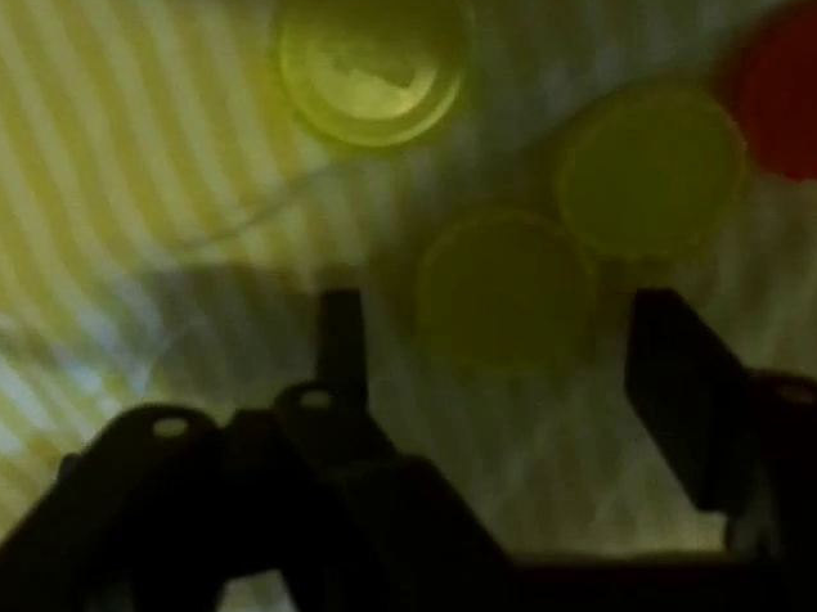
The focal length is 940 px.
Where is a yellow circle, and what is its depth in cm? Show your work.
Position in the image: (651, 169)
Edge pixels: (557, 171), (744, 171)
Apparent size = 744 - 557 = 187 px
True size ≈ 3.0 cm
Distance = focal length · true size / apparent size = 940 · 3.0 / 187 = 15.1 cm
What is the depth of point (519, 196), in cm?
15.7
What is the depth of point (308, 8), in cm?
14.1
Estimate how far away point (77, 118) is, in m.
0.15
